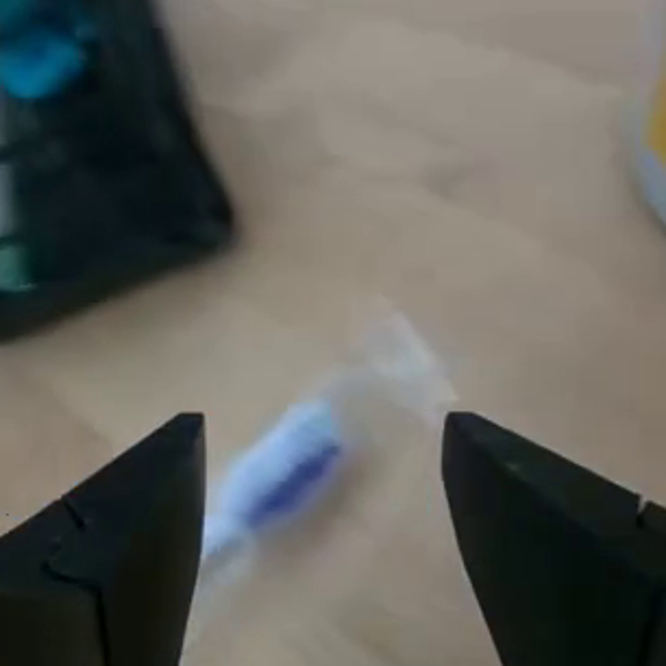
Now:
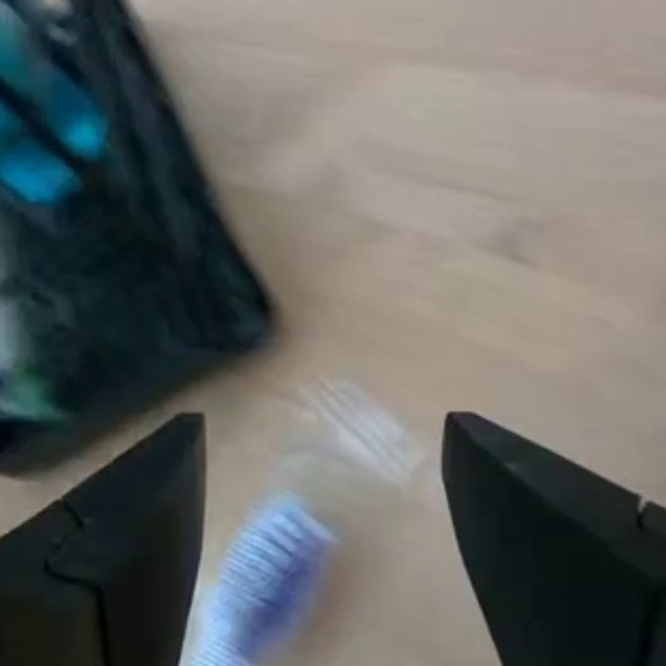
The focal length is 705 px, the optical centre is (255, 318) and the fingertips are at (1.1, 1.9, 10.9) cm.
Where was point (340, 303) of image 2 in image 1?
[291, 217]
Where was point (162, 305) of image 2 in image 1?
[135, 202]
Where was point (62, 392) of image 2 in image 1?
[37, 267]
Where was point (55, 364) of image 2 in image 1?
[33, 241]
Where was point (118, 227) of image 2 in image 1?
[101, 126]
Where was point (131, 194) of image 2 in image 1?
[116, 99]
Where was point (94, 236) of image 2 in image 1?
[79, 131]
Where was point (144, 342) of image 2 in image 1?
[117, 232]
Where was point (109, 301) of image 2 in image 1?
[90, 192]
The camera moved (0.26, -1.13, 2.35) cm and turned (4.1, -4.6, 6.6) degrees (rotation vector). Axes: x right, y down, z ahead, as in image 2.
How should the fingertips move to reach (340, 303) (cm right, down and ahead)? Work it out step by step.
Match in image 1: (291, 217)
Lens distortion: small
With the camera's turn undone = (291, 217) rotated by (-4.1, 4.6, -6.6) degrees = (339, 261)
Disparity in y = 261 - 303 = -42 px
Pixels from centre = 261 - 318 = -57 px
Depth = (focal length · move down - pixels from centre · move ahead) / disparity = (705 · (-1.13) - (-57) · 2.35) / (-42) = (-796.65 - (-133.95)) / (-42) = -662.7 / (-42) = 15.8 cm
Right of the camera = (x - centre x) · depth / focal length = (340 - 255) · 15.8 / 705 = 1.9 cm
Down from the camera = (y - centre y) · depth / focal length = (303 - 318) · 15.8 / 705 = -0.3 cm
Offset = (right, down, depth) - fingertips = (1.9, -0.3, 15.8) - (1.1, 1.9, 10.9) = (0.8, -2.2, 4.9) cm
Between the fingers? no
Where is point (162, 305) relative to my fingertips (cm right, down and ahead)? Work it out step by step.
Match in image 1: (135, 202)
Lens distortion: small
With the camera's turn undone = (135, 202) rotated by (-4.1, 4.6, -6.6) degrees = (184, 265)
Disparity in y = 265 - 305 = -40 px
Pixels from centre = 265 - 318 = -53 px
Depth = (focal length · move down - pixels from centre · move ahead) / disparity = (705 · (-1.13) - (-53) · 2.35) / (-40) = (-796.65 - (-124.55)) / (-40) = -672.1 / (-40) = 16.8 cm
Right of the camera = (x - centre x) · depth / focal length = (162 - 255) · 16.8 / 705 = -2.2 cm
Down from the camera = (y - centre y) · depth / focal length = (305 - 318) · 16.8 / 705 = -0.3 cm
Offset = (right, down, depth) - fingertips = (-2.2, -0.3, 16.8) - (1.1, 1.9, 10.9) = (-3.3, -2.2, 5.9) cm
Between the fingers? no
